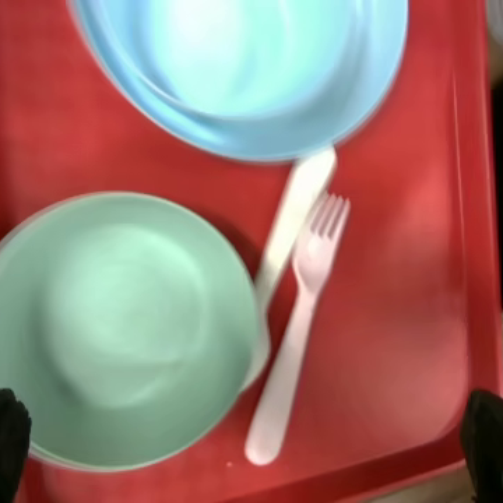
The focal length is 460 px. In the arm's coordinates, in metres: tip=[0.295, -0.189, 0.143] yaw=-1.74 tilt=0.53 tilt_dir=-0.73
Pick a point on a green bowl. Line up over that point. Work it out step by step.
Green bowl: at (112, 326)
Where the gripper would land: (158, 312)
Offset right in the picture ≈ -0.023 m
Offset up in the picture ≈ -0.006 m
Picture right, in the arm's axes = (cos(yaw), sin(yaw)) = (cos(-1.74), sin(-1.74)) = (-0.168, -0.986)
Picture up, in the arm's axes = (-sin(yaw), cos(yaw)) = (0.986, -0.168)
Move = offset right × picture right + offset up × picture up = -0.023 × (-0.168, -0.986) + (-0.006) × (0.986, -0.168) = (-0.002, 0.024) m
New position = tip + move = (0.295, -0.189) + (-0.002, 0.024) = (0.293, -0.165) m
Distance to move = √((-0.002)² + 0.024²) = 0.024 m
Already lined up (within 0.02 m)? 0.024 ≥ 0.02, so no
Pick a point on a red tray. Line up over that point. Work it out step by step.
Red tray: at (59, 141)
Where the gripper would land: (158, 312)
Offset right in the picture ≈ -0.049 m
Offset up in the picture ≈ 0.087 m
Picture right, in the arm's axes = (cos(yaw), sin(yaw)) = (cos(-1.74), sin(-1.74)) = (-0.168, -0.986)
Picture up, in the arm's axes = (-sin(yaw), cos(yaw)) = (0.986, -0.168)
Move = offset right × picture right + offset up × picture up = -0.049 × (-0.168, -0.986) + 0.087 × (0.986, -0.168) = (0.094, 0.034) m
New position = tip + move = (0.295, -0.189) + (0.094, 0.034) = (0.389, -0.155) m
Distance to move = √(0.094² + 0.034²) = 0.100 m
Already lined up (within 0.02 m)? 0.100 ≥ 0.02, so no
